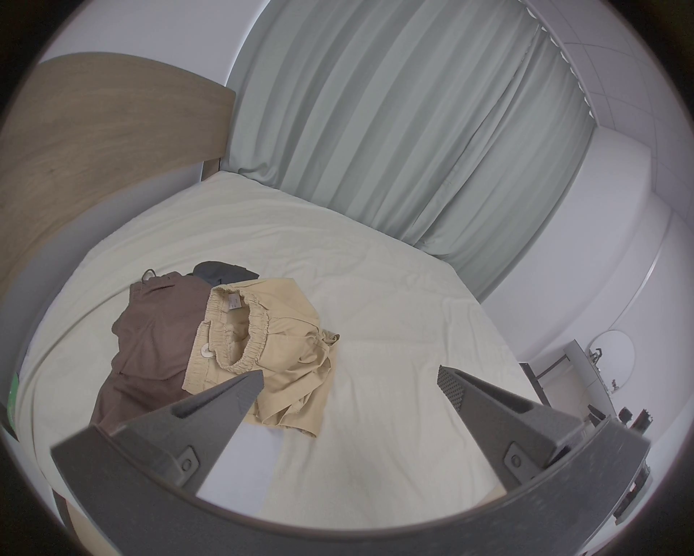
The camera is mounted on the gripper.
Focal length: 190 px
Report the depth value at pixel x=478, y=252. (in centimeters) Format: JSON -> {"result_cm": 153.1}
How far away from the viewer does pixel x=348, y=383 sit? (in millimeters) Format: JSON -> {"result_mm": 375}
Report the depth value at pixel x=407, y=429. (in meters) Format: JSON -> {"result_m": 0.337}
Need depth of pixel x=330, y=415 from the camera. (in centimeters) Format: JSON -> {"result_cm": 30.5}
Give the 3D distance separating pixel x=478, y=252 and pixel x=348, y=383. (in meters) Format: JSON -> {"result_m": 1.756}
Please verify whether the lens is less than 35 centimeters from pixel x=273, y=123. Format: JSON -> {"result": false}
